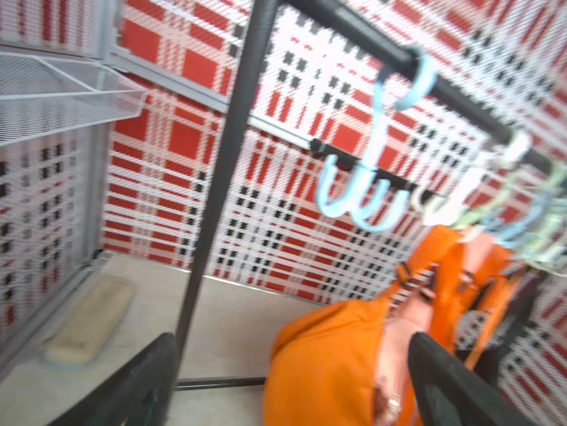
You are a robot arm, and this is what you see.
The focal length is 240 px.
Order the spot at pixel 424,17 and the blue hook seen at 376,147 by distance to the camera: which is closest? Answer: The blue hook seen at 376,147
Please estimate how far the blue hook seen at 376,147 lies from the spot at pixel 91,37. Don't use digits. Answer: Twenty-one inches
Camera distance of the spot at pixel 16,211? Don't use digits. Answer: Sixteen inches
